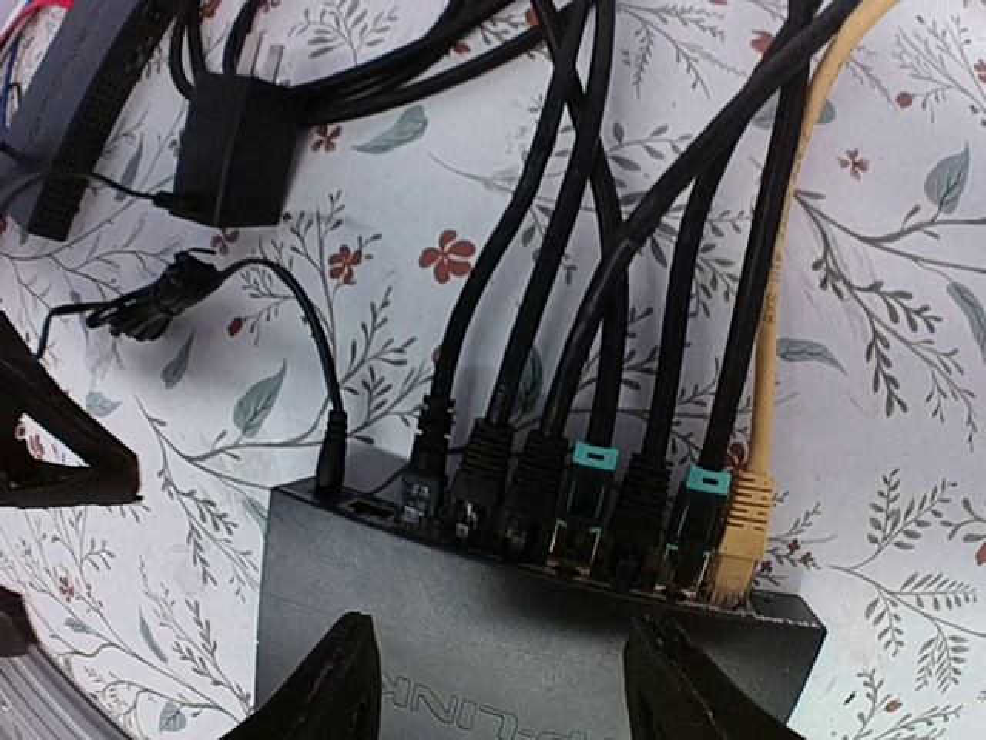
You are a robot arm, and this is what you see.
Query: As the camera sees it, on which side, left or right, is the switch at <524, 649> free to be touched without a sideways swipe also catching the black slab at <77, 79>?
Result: right
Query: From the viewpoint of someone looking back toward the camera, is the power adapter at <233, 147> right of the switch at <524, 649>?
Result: yes
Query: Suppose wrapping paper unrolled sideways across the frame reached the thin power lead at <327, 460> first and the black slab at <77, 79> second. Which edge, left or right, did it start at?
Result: right
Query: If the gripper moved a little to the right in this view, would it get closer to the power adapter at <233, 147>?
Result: no
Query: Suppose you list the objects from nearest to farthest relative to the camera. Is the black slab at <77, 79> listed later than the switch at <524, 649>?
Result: yes
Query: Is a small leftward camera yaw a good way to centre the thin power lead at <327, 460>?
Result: yes
